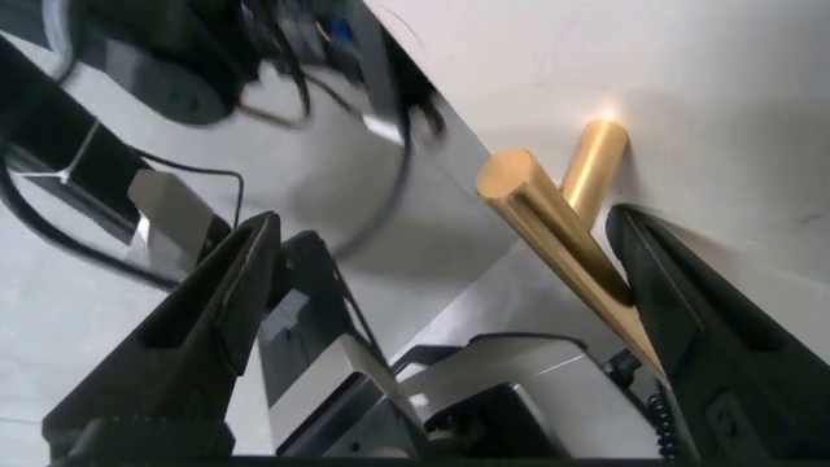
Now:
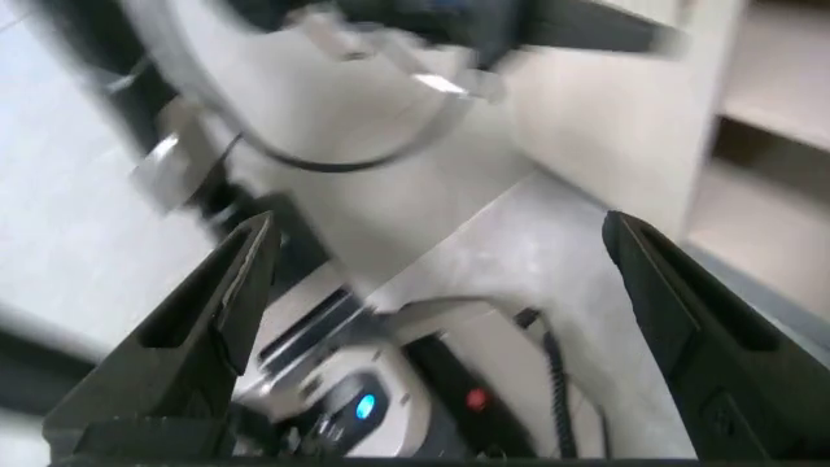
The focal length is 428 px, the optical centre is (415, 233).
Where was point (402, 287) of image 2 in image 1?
[480, 311]
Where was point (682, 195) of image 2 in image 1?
out of view
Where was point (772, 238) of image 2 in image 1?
out of view
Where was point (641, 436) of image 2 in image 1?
out of view
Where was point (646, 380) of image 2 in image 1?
out of view
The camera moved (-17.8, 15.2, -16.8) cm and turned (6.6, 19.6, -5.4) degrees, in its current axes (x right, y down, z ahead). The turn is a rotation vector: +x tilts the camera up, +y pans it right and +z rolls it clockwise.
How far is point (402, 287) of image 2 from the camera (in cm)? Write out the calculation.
Same point in image 1: (480, 311)
Lens distortion: small
Without the rotation = (480, 311) rotated by (-6.6, -19.6, 5.4) degrees = (321, 364)
Parallax in x = 321 - 402 = -81 px
Pixels from centre = 321 - 415 = -94 px
Depth = (focal length * move right - pixels from centre * move ahead) / parallax = (428 * (-17.8) - (-94) * (-16.8)) / (-81) = (-7618.4 - 1579.2) / (-81) = -9197.6 / (-81) = 113.6 cm
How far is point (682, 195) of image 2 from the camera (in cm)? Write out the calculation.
Same point in image 1: out of view, so can't triangulate
Depth ≈ 65.7 cm
